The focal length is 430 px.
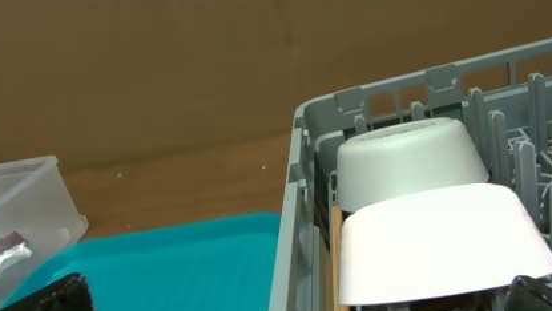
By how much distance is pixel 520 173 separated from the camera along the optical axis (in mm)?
283

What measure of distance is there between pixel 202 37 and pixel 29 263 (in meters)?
0.353

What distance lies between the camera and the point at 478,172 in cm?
29.1

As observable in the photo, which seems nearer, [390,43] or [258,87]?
[390,43]

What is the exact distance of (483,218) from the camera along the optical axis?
8.28 inches

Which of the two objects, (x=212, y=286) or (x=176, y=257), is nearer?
(x=212, y=286)

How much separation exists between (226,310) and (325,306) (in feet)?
0.372

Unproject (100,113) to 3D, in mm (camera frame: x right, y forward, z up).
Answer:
(-286, 717, 69)

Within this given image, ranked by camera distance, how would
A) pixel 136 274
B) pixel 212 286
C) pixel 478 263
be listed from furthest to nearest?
pixel 136 274
pixel 212 286
pixel 478 263

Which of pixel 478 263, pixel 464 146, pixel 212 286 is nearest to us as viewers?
pixel 478 263

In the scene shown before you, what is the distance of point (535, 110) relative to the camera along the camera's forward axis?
0.398 m

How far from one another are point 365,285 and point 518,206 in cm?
9.0

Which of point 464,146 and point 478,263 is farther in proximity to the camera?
point 464,146

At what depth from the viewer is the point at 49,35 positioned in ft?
2.178

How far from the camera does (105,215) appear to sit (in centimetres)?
59.6

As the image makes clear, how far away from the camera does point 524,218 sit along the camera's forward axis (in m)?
0.211

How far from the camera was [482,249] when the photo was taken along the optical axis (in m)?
0.195

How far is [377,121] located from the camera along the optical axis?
17.54 inches

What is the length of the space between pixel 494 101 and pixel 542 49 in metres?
0.064

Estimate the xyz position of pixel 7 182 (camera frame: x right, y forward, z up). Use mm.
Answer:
(-349, 576, -35)

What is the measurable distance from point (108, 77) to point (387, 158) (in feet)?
1.739

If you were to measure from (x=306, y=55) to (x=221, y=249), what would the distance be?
11.54 inches

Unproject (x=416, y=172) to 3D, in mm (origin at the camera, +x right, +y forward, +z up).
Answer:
(93, 279, -11)
